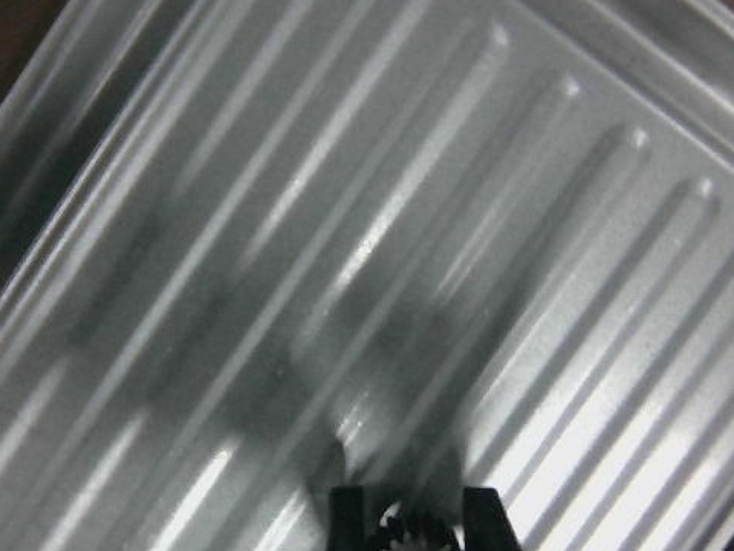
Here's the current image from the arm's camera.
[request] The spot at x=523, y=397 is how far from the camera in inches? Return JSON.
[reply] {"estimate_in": 6.4}
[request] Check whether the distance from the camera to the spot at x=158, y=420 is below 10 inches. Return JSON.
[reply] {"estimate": true}
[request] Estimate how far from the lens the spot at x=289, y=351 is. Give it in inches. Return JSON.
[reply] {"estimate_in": 6.2}
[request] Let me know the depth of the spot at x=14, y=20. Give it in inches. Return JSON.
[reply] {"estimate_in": 5.7}
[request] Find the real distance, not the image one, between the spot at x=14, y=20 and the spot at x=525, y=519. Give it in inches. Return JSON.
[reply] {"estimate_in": 6.1}
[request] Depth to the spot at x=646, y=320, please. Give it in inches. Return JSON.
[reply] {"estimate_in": 6.4}
